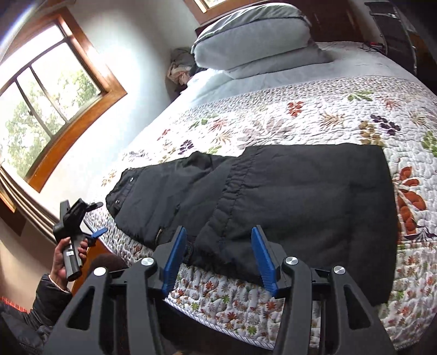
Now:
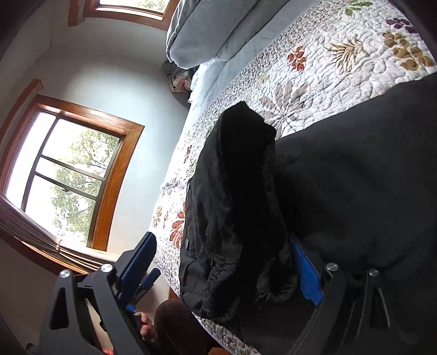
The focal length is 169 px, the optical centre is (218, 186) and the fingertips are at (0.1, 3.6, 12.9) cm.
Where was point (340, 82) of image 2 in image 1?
[317, 134]
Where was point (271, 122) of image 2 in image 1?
[257, 138]
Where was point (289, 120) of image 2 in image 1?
[272, 142]
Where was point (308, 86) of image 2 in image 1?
[294, 128]
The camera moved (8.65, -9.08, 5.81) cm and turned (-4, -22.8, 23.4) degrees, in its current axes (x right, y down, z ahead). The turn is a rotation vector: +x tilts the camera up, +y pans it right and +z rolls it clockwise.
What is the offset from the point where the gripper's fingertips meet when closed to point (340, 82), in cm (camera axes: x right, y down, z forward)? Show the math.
Match in image 1: (317, 134)
Lens distortion: too large to triangulate
Estimated depth ≈ 14.7 cm
Right of the camera ≈ 16.4 cm
Down from the camera ≈ -14.0 cm
Offset = (right, down, depth) - fingertips = (16.4, -14.0, 14.7) - (0.1, 3.6, 12.9) = (16.3, -17.6, 1.8) cm
Would closing now pinch that exact spot? no
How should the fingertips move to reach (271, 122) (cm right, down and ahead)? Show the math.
Match in image 1: (257, 138)
Lens distortion: too large to triangulate
Estimated depth ≈ 28.6 cm
Right of the camera ≈ 9.8 cm
Down from the camera ≈ -11.9 cm
Offset = (right, down, depth) - fingertips = (9.8, -11.9, 28.6) - (0.1, 3.6, 12.9) = (9.7, -15.5, 15.7) cm
Would closing now pinch that exact spot? no
